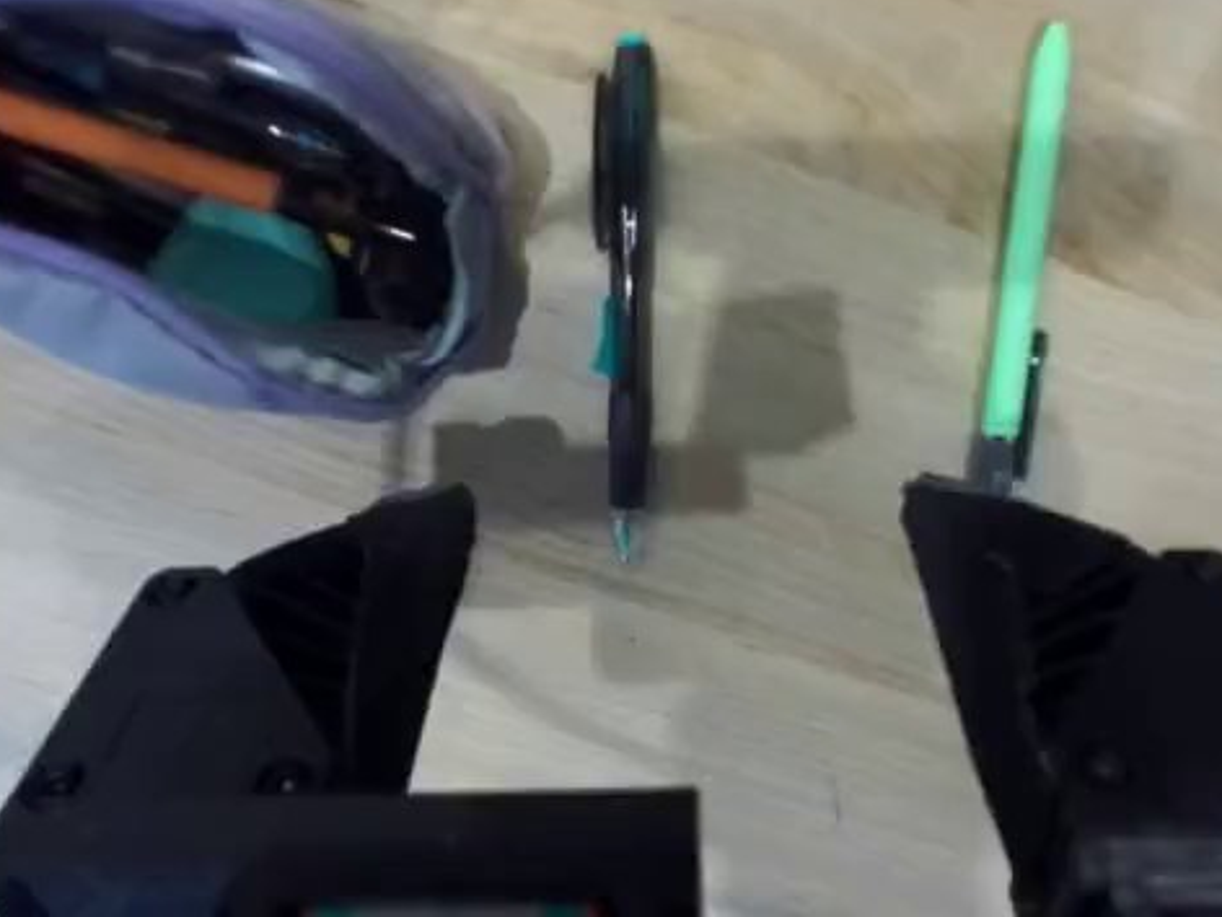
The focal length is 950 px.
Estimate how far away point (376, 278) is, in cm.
24.2
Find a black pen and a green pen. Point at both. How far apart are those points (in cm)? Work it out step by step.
Black pen: pixel (627, 283), depth: about 26.3 cm
Green pen: pixel (1021, 231), depth: about 26.3 cm
Gap across the image: about 11.0 cm
Depth gap = 26.3 - 26.3 = 0.0 cm
Distance = sqrt(gap across the image^2 + depth gap^2) = sqrt(11.0^2 + 0.0^2) = 11.0 cm
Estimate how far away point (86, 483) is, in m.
0.276
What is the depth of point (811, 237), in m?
0.268
